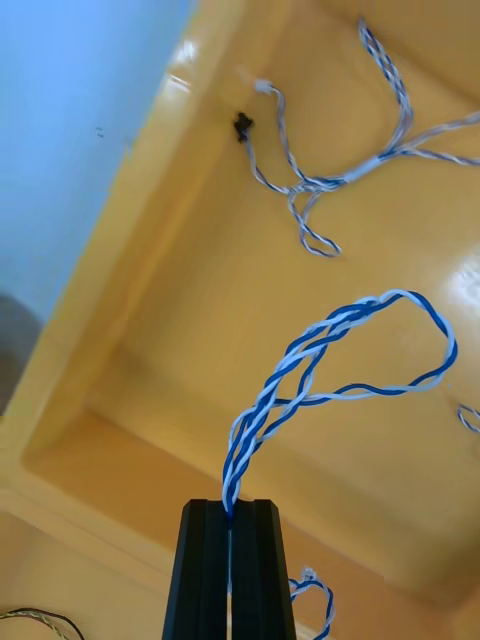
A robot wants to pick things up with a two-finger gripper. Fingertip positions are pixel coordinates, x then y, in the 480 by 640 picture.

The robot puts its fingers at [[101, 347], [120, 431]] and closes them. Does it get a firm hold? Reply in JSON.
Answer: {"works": false, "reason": "misses"}

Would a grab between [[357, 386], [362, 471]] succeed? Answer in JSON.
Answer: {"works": false, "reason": "misses"}

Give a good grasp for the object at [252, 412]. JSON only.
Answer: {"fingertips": [[200, 436], [272, 461]]}

